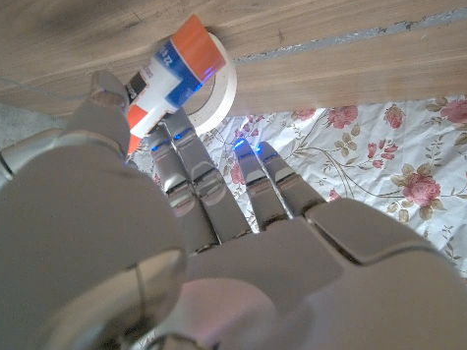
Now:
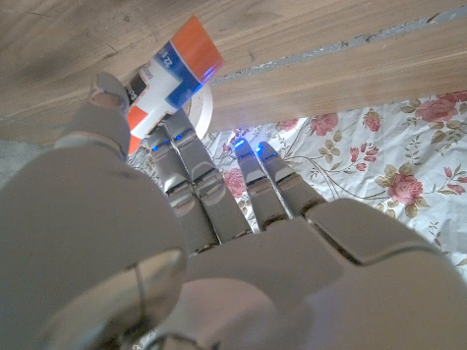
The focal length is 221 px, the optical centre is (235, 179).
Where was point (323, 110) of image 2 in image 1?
[344, 102]
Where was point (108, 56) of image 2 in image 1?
[131, 25]
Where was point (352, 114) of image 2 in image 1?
[373, 108]
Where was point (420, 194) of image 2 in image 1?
[437, 196]
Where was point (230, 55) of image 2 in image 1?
[258, 34]
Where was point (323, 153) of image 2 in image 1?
[339, 147]
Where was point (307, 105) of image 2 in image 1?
[327, 95]
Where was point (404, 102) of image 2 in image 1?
[430, 100]
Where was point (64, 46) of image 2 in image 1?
[87, 10]
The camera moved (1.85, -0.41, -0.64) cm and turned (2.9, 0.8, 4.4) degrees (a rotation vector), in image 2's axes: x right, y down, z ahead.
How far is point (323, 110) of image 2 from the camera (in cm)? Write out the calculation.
In image 1: (344, 102)
Lens distortion: small, but non-square pixels can throw off triangulation
Depth by eye: about 48.4 cm
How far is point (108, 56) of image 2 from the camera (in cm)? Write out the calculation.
In image 1: (131, 25)
Lens distortion: small, but non-square pixels can throw off triangulation
Depth by eye: about 27.1 cm
